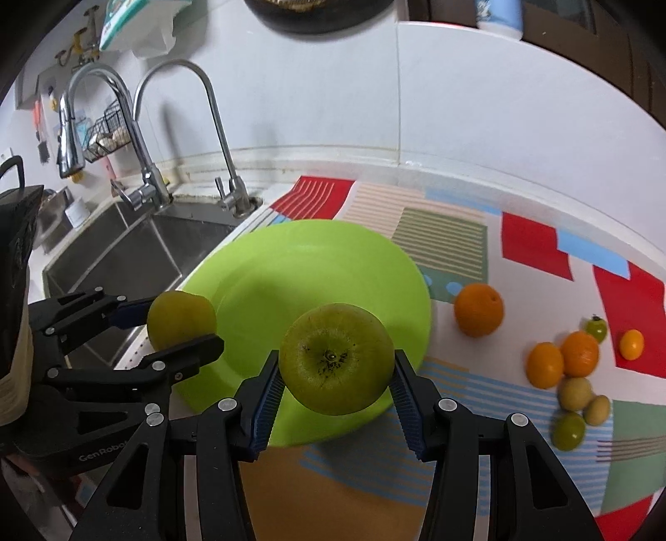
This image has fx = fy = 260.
[request] If I'm looking through this camera, how far away is the spot at pixel (200,165)?
[reply] 450 mm
[request] Work out how far the spot at pixel (497,429) is from the camera's viewpoint.
[reply] 62 mm
[request] Compare the depth of the spot at pixel (316,314) and the spot at pixel (479,399). Which is farther?
[reply] the spot at pixel (479,399)
[request] What's the z-distance of the spot at pixel (315,387) from the camera?
[reply] 91 mm
[request] Need to know the nearer one: the spot at pixel (390,332) or the spot at pixel (525,259).
[reply] the spot at pixel (390,332)
